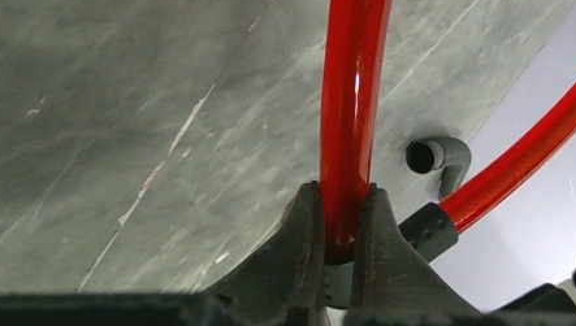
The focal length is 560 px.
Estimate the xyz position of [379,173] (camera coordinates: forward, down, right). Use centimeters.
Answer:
(39.1, 0.7, 6.5)

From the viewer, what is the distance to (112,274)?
18.8cm

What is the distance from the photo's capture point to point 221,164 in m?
0.194

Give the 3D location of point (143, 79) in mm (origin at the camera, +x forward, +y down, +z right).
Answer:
(133, -19, -32)

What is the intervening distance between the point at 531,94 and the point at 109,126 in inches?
27.04

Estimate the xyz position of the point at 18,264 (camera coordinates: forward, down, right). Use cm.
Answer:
(14.7, 2.4, -6.4)

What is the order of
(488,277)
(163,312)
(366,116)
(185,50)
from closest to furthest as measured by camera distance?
(163,312) < (366,116) < (185,50) < (488,277)

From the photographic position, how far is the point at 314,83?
0.672 ft

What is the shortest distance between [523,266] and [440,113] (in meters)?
0.407

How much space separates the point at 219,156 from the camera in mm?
189

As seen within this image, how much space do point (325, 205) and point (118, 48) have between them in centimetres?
5.4

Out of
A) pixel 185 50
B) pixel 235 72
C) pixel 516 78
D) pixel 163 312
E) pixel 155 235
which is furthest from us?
pixel 516 78

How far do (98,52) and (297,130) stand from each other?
0.116 meters

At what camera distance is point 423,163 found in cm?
40.4

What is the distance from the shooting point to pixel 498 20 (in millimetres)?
366

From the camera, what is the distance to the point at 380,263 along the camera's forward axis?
9.1cm

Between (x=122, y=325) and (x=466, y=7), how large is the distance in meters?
0.287

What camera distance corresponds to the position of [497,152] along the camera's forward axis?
2.410 feet

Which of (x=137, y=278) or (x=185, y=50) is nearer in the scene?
(x=185, y=50)

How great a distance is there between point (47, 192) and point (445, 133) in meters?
0.412

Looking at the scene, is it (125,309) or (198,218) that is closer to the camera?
(125,309)

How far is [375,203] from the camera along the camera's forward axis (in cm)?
12.3

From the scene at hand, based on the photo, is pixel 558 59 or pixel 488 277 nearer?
pixel 558 59
